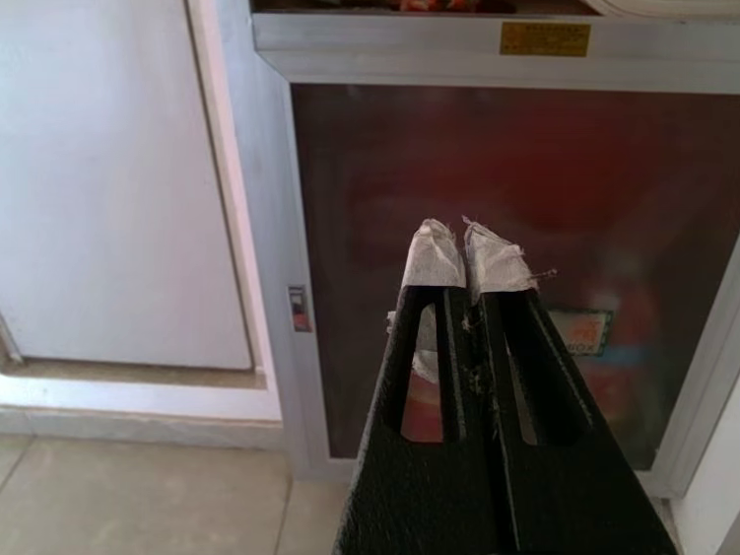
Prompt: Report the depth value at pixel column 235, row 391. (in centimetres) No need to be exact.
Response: 136

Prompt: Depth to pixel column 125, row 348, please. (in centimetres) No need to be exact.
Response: 137

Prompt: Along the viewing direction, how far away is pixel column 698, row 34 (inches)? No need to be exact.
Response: 26

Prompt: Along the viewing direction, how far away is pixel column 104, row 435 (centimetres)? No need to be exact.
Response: 149

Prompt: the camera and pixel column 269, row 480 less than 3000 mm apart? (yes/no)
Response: Yes

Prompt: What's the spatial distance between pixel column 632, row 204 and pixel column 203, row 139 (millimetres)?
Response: 656

